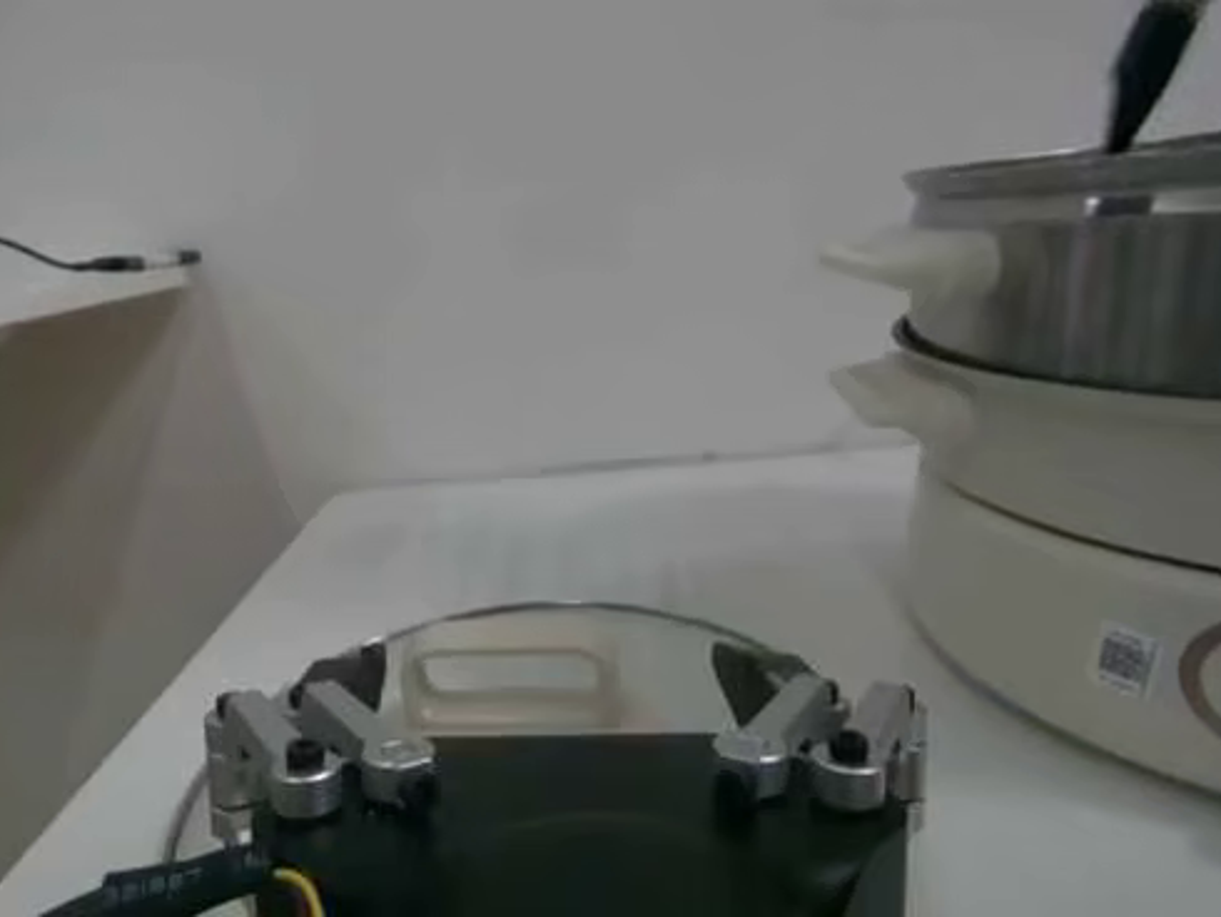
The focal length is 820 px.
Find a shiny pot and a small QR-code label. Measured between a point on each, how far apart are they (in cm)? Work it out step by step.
Shiny pot: pixel (1095, 267), depth ≈ 26.4 cm
Small QR-code label: pixel (1125, 661), depth ≈ 28.4 cm
Difference in the image plane ≈ 13.5 cm
Depth difference = 28.4 - 26.4 = 2.0 cm
Straight-line distance = sqrt(difference in the image plane^2 + depth difference^2) = sqrt(13.5^2 + 2.0^2) = 13.6 cm
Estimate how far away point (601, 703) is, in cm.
31.8
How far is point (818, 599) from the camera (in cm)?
44.8
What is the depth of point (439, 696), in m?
0.34
